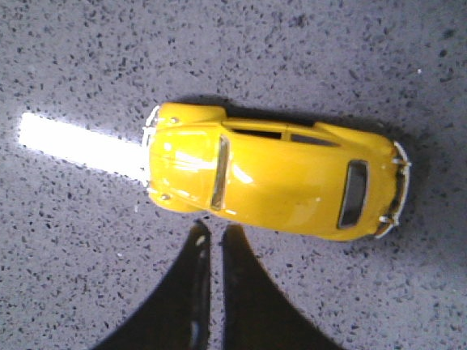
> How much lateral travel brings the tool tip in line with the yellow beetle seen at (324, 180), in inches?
right 1.6
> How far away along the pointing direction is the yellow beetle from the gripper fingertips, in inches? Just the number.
1.3
